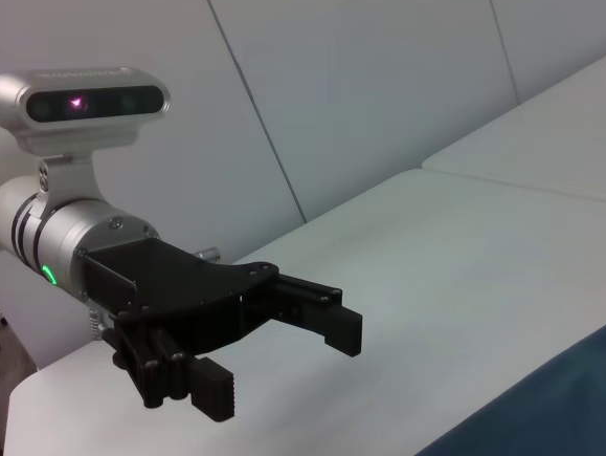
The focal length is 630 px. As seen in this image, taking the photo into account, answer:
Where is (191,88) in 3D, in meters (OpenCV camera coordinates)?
(-0.144, -0.179, 0.822)

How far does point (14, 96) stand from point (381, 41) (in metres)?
0.650

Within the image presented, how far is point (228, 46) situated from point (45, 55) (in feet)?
0.716

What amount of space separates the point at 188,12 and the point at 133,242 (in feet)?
1.638

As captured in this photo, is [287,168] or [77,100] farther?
[287,168]

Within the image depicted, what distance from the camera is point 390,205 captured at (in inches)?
31.31

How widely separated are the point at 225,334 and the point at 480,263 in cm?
31.9

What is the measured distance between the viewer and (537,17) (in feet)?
3.140

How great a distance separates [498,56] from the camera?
957 millimetres

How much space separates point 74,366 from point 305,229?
32.6cm

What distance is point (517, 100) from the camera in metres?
0.987

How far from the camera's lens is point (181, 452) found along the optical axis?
0.504 metres

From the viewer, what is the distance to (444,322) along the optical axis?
0.511 m

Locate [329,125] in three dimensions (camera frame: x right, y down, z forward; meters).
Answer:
(0.037, -0.146, 0.899)

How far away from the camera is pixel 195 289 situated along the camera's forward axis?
32.4 cm

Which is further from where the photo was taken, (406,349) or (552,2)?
(552,2)

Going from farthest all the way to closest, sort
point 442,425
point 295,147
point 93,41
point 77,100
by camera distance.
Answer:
1. point 295,147
2. point 93,41
3. point 442,425
4. point 77,100

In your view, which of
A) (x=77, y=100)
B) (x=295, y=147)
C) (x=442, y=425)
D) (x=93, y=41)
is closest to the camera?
(x=77, y=100)

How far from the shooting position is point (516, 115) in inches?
35.65

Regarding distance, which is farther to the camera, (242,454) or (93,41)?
(93,41)

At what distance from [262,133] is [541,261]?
45.5 cm

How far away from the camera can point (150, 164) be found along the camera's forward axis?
2.715 ft

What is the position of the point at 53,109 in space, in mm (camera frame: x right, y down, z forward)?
(-130, -62, 339)
